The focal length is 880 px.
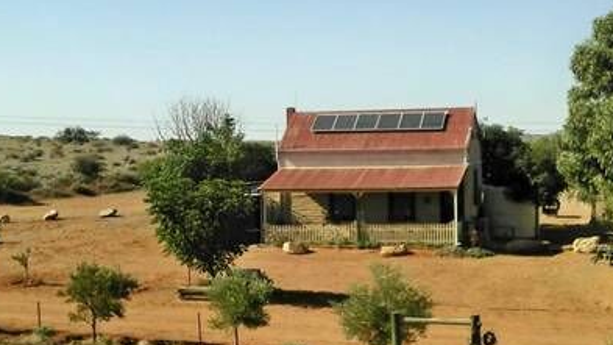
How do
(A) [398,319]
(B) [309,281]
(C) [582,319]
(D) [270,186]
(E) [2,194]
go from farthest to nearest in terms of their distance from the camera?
(E) [2,194] > (D) [270,186] > (B) [309,281] > (C) [582,319] > (A) [398,319]

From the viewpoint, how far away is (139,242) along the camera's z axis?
39261 mm

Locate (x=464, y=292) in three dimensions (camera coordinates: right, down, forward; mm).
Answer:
(4978, 3792, 28006)

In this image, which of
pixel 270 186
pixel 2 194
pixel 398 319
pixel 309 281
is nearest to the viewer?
pixel 398 319

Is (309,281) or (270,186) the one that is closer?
(309,281)

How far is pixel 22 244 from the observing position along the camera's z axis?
3807cm

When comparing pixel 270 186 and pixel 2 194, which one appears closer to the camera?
pixel 270 186

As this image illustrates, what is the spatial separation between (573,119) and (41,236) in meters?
23.8

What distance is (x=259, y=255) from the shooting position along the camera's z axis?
35956mm

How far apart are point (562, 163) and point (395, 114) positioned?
33.1 feet

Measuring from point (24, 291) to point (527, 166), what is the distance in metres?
25.1

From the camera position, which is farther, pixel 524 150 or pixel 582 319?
pixel 524 150

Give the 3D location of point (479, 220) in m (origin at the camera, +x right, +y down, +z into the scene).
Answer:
(7.82, 2.18, 39.97)

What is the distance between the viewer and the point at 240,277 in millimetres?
21364

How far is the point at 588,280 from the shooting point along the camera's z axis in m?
28.8

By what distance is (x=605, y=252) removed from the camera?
32.5 meters

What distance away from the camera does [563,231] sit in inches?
1753

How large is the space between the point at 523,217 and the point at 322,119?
10.8 metres

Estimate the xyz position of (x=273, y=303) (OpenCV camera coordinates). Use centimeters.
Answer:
(-98, 391, 2649)

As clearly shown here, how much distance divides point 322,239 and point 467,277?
9159mm

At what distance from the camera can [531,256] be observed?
3465 centimetres

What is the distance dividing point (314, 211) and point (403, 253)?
5589mm

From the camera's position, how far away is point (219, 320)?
19950 millimetres
